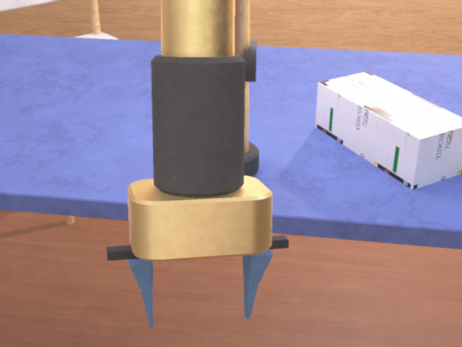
distance from camera to the box seen at (x=391, y=128) ... 0.91 m
depth reading for point (x=1, y=17) ... 3.49 m
point (x=237, y=48) vs point (x=347, y=105) nearer ... point (x=237, y=48)
point (x=91, y=43) z distance from camera ... 1.47 m
camera range to point (x=136, y=117) ... 1.12 m
point (x=78, y=236) camera range ... 2.06 m
estimated depth of point (x=406, y=44) ... 3.40 m
3D distance between the box seen at (x=391, y=128) and point (x=237, y=48) ... 0.25 m
